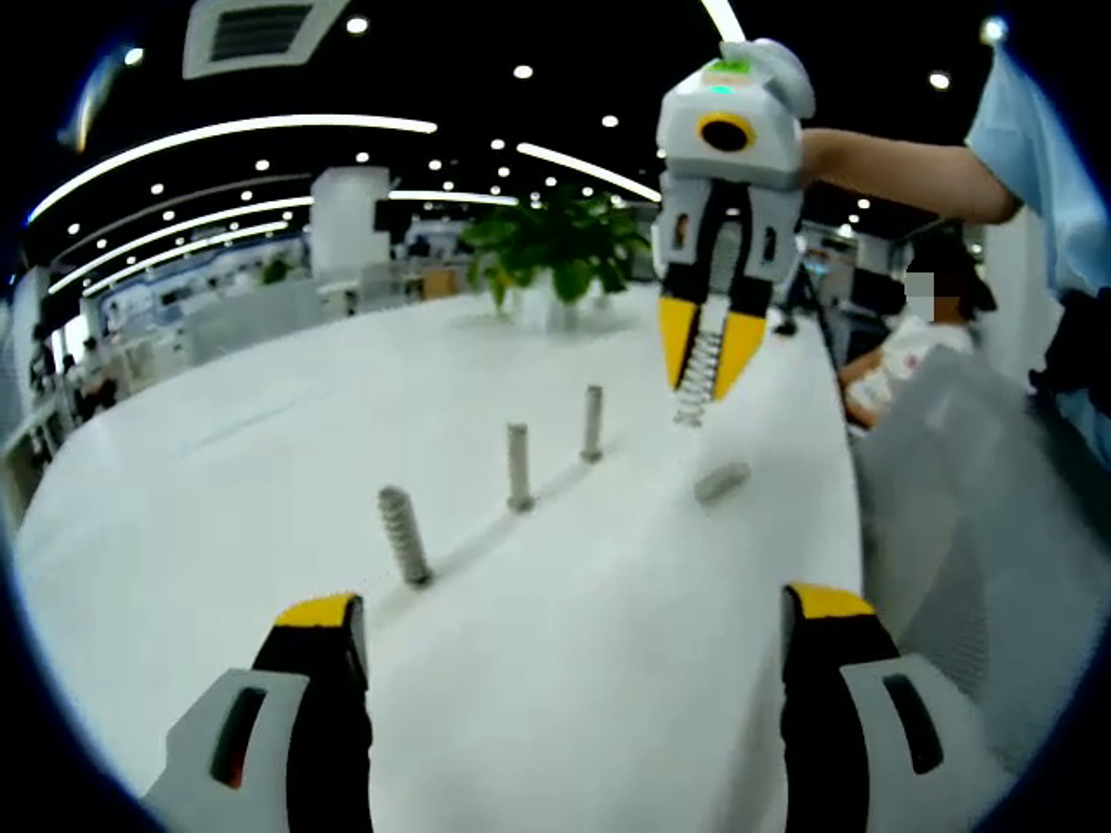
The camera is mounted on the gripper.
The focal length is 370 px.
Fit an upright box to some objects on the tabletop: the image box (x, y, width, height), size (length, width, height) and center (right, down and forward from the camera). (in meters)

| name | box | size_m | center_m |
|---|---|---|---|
| gray metal cylinder | [378, 486, 53, 99] | [0.013, 0.009, 0.058] | [-0.071, 0.060, 0.158] |

